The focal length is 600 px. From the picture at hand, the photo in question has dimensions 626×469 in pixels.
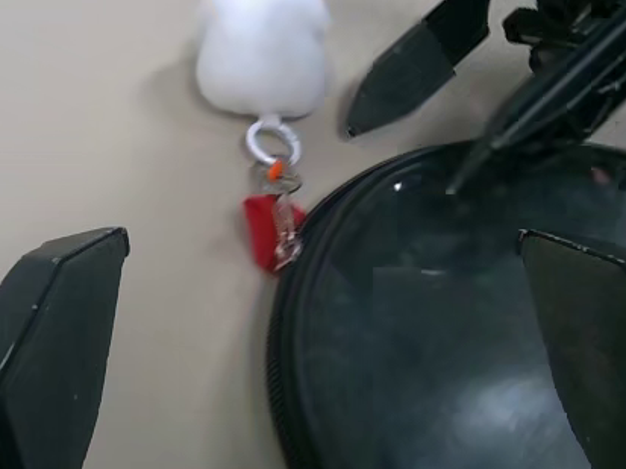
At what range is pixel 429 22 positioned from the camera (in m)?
0.216

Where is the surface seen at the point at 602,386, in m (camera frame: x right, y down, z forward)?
(0.038, 0.020, 0.082)

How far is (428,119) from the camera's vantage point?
0.237 m

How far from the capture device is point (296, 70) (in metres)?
0.222

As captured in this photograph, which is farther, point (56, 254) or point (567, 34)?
point (567, 34)

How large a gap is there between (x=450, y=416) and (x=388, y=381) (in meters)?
0.017

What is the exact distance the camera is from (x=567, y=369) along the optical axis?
91 mm

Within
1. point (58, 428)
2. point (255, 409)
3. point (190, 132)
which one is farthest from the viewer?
point (190, 132)

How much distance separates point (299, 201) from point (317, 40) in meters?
0.068

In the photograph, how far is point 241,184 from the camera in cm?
21.6

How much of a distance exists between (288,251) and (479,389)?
0.064 m

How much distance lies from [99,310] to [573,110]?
0.468 feet

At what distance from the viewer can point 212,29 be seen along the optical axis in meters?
0.220

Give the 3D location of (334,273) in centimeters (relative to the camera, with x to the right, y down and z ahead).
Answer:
(0.6, 1.1, 17.1)

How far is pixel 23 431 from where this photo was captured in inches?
2.46

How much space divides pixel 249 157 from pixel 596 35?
12.1cm

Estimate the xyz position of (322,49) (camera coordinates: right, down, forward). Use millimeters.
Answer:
(3, -72, 230)

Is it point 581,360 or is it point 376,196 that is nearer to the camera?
point 581,360

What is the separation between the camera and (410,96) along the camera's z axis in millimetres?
217

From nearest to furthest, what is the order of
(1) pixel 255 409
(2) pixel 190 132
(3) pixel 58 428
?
(3) pixel 58 428
(1) pixel 255 409
(2) pixel 190 132

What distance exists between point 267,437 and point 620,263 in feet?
0.340

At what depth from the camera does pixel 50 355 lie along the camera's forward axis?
0.068 m

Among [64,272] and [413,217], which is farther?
[413,217]
